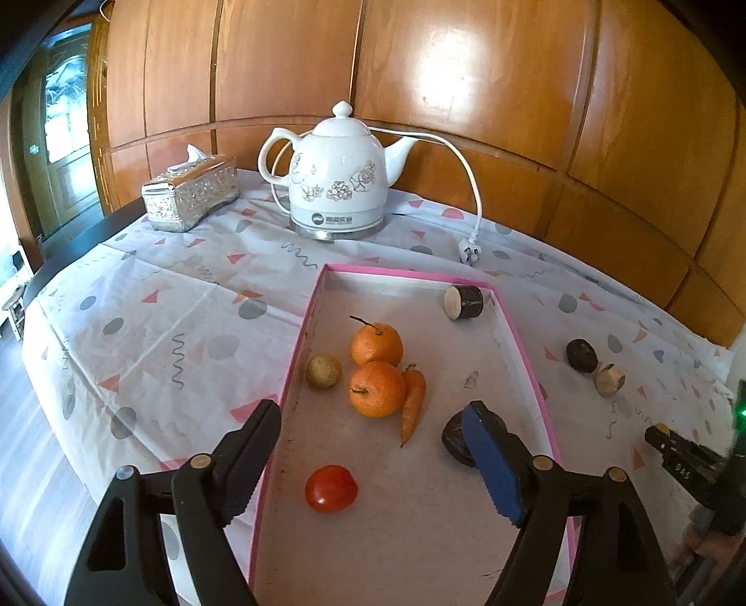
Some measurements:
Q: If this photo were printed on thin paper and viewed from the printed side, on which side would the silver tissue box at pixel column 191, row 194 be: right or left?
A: left
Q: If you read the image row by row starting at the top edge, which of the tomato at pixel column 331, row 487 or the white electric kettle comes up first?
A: the white electric kettle
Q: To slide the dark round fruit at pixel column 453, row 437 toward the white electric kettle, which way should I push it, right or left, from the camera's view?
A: left
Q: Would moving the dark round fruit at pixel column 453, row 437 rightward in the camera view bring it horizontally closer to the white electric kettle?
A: no
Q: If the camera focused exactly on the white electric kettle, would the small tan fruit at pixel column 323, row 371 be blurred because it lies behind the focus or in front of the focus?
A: in front of the focus
